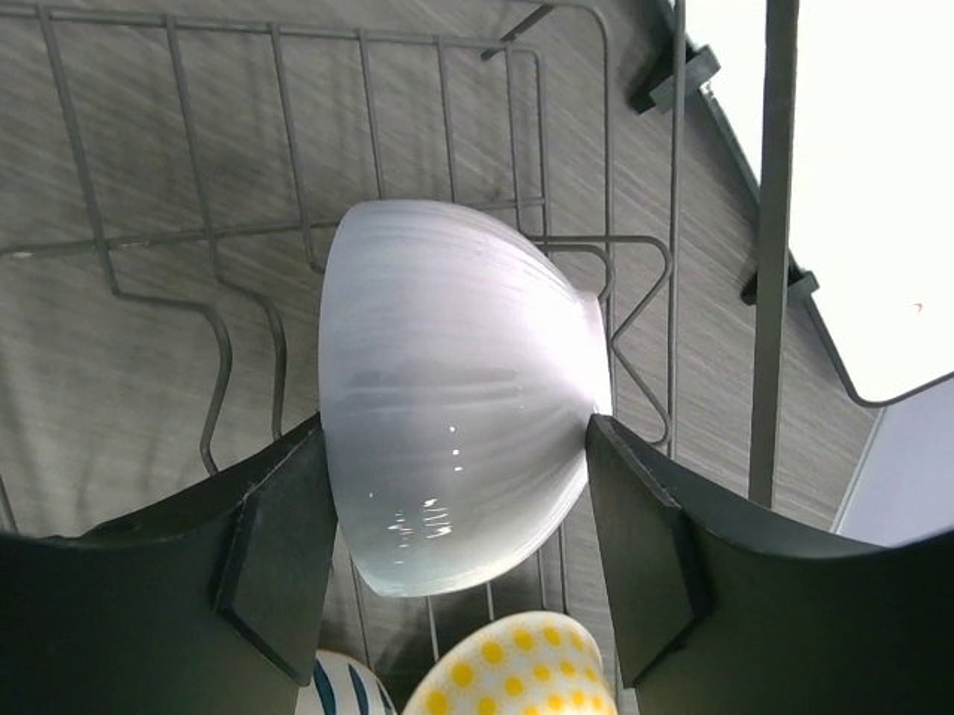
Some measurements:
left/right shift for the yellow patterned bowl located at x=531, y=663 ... Right 24 mm
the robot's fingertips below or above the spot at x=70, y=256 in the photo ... Below
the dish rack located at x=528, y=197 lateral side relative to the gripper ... Right
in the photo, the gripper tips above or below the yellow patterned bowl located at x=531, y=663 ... Above
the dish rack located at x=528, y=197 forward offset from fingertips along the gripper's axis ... 146 mm
